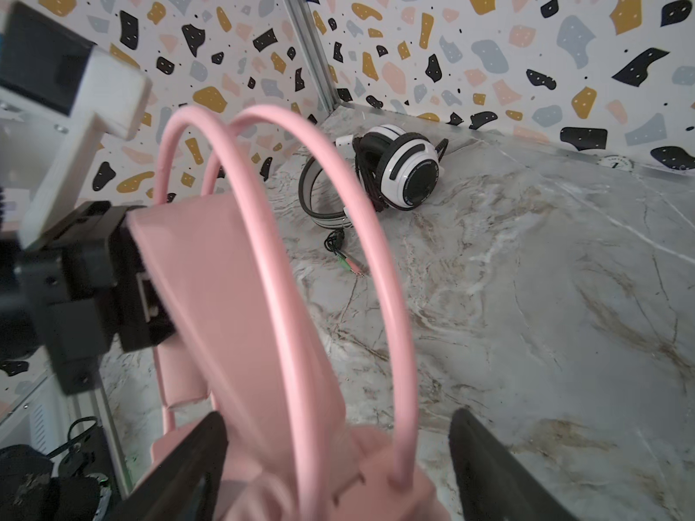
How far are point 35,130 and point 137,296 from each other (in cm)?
7.9

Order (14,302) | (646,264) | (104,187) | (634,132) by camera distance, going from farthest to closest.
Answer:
(104,187) → (634,132) → (646,264) → (14,302)

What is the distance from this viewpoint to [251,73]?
0.59 meters

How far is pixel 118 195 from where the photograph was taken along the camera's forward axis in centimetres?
52.2

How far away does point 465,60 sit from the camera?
463mm

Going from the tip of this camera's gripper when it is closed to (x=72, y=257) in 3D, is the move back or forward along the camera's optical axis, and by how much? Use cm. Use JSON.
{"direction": "forward", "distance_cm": 2.3}

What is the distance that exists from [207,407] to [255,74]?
589 mm

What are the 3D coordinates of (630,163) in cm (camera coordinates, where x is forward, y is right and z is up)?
(40.8, 38.3, 12.4)

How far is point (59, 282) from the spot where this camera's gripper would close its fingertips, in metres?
0.12

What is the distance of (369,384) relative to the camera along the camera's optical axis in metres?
0.35

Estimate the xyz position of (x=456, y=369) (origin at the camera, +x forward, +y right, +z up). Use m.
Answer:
(0.331, 0.121, -0.114)

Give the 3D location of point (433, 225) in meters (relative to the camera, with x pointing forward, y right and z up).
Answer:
(0.438, 0.127, 0.049)

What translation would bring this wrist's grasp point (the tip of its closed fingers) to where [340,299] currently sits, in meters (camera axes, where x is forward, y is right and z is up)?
(0.330, -0.007, -0.003)

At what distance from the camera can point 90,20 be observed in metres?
0.41

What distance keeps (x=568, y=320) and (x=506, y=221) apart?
139 millimetres

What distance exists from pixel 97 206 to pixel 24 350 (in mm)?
77

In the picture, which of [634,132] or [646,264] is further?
[634,132]

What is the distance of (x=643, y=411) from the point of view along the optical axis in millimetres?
268

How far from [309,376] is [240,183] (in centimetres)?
4.4

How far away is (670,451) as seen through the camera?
0.25m

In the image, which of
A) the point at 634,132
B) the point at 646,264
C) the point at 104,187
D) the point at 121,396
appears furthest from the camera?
the point at 104,187

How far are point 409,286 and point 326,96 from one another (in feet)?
1.76

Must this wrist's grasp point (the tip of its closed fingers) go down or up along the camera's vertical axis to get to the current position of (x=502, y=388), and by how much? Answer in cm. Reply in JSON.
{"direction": "down", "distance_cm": 7.5}

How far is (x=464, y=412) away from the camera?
90 millimetres

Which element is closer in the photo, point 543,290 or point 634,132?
point 543,290

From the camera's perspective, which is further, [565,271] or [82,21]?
[82,21]

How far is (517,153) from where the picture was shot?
0.46 metres
